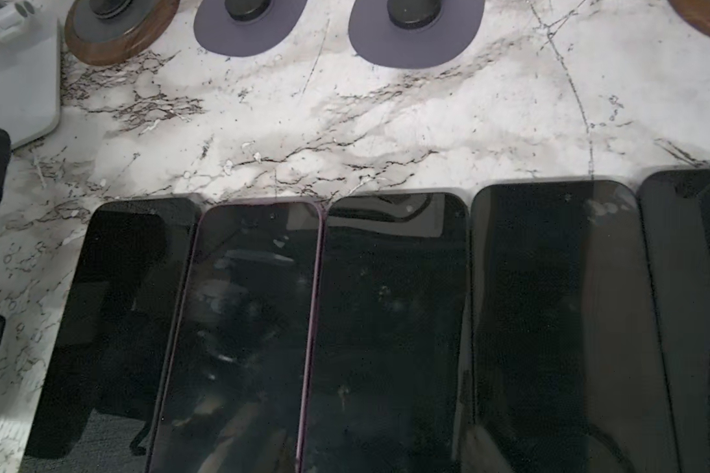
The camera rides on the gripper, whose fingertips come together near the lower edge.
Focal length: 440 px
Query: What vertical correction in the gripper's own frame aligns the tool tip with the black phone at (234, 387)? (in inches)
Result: down 3 inches
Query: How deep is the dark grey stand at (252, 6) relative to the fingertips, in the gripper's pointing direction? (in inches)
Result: ~10 inches
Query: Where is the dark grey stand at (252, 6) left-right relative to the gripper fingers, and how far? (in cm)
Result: left 8 centimeters
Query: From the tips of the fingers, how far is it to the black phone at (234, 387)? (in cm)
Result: ~12 centimeters
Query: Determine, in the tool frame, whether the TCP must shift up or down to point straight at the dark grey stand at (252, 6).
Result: up
